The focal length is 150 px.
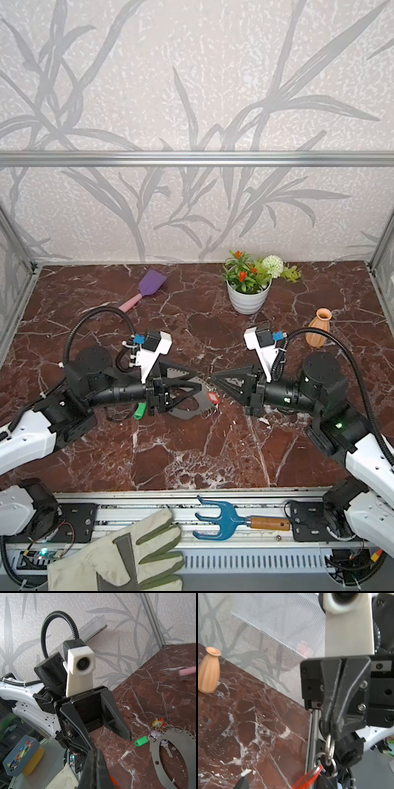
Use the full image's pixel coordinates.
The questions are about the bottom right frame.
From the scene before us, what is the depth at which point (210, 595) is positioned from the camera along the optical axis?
0.625 metres

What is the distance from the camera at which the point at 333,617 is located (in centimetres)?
15.1

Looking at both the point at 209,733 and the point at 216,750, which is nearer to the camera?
the point at 216,750

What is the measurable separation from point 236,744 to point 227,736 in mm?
32

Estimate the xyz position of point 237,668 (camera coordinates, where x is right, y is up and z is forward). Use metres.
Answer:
(-0.262, 0.091, 0.651)

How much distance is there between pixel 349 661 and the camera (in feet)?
0.477

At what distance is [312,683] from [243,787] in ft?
0.421

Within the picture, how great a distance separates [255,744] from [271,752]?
49 millimetres

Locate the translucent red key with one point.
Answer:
[305,782]

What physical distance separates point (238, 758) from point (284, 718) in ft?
0.781

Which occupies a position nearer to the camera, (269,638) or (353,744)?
(353,744)

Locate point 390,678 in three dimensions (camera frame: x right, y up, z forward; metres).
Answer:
(0.092, 0.011, 0.157)

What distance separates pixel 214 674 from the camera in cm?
42.1

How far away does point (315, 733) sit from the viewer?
0.578 meters

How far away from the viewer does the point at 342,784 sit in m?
0.452

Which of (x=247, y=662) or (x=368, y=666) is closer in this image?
(x=368, y=666)

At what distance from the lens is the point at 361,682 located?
13.2 cm

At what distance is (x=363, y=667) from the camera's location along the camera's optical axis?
13.5 centimetres
